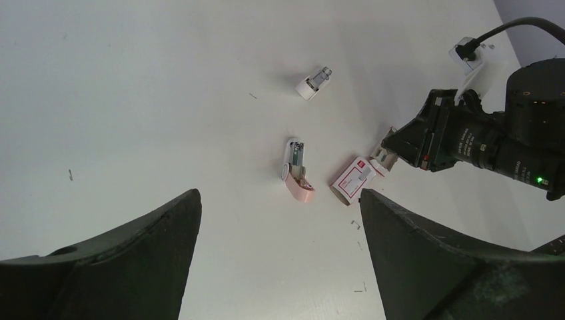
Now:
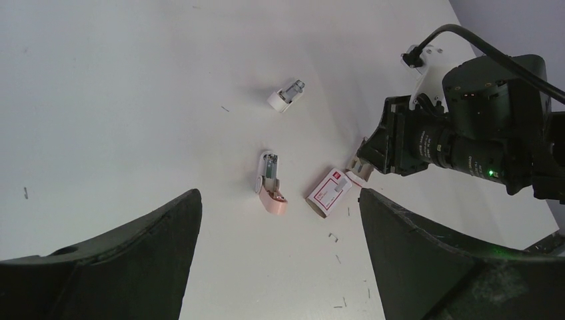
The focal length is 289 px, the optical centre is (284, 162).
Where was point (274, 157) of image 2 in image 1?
[301, 144]
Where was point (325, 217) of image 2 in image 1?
[348, 204]
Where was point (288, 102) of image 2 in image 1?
[316, 89]
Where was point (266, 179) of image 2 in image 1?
[293, 166]
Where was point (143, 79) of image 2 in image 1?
[174, 65]
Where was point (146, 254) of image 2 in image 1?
on the gripper
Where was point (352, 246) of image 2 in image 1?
hidden
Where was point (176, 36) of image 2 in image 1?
[205, 21]
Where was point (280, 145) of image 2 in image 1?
[306, 132]
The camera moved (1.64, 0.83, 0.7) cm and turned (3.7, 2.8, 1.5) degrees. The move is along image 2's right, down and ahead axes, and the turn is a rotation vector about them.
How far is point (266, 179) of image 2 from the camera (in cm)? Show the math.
In image 1: (293, 166)
Lens distortion: small
Without the rotation = (293, 166) rotated by (-3.7, -2.8, -1.5) degrees = (279, 185)
Shift in x = 279 - 266 = 13 px
Pixels from centre = 279 - 284 = -5 px
Depth = (focal length * move right - pixels from centre * move ahead) / shift = (289 * 1.64 - (-5) * 0.7) / 13 = (473.96 - (-3.5)) / 13 = 477.46 / 13 = 36.7 cm
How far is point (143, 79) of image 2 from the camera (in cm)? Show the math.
In image 1: (174, 65)
Lens distortion: small
Without the rotation = (174, 65) rotated by (-3.7, -2.8, -1.5) degrees = (158, 87)
Shift in x = 158 - 143 = 15 px
Pixels from centre = 158 - 284 = -126 px
Depth = (focal length * move right - pixels from centre * move ahead) / shift = (289 * 1.64 - (-126) * 0.7) / 15 = (473.96 - (-88.2)) / 15 = 562.16 / 15 = 37.5 cm
